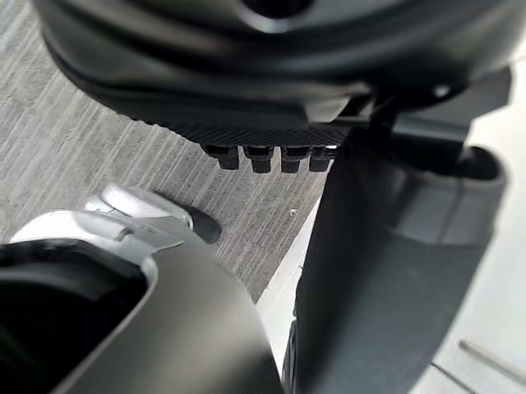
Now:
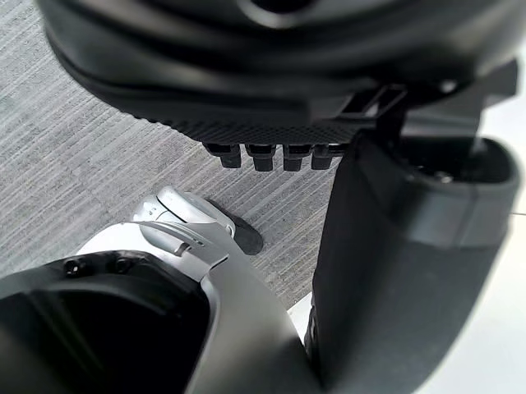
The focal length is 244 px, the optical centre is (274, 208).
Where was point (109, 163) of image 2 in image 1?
[30, 194]
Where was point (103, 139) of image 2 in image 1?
[12, 171]
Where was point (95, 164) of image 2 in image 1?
[15, 200]
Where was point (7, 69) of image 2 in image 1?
out of view
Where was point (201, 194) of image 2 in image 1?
[143, 192]
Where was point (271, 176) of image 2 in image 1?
hidden
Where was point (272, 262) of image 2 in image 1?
[242, 233]
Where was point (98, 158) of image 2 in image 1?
[15, 193]
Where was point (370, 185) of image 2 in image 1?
on the gripper
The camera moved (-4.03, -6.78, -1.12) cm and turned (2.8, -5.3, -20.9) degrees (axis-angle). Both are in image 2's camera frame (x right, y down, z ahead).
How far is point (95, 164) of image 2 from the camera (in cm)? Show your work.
Match in image 1: (15, 200)
Lens distortion: small
Without the rotation = (15, 200) rotated by (-2.8, 5.3, 20.9) degrees = (76, 132)
Shift in y = 132 − 164 = -32 px
Pixels from centre = 132 − 208 = -76 px
Depth = (focal length × move down − pixels from centre × move ahead) / shift = (244 × (-6.78) − (-76) × (-1.12)) / (-32) = (-1654.32 − 85.12) / (-32) = -1739.44 / (-32) = 54.4 cm
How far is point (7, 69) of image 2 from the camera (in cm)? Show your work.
Match in image 1: out of view, so can't triangulate
Estimated depth ≈ 48.4 cm
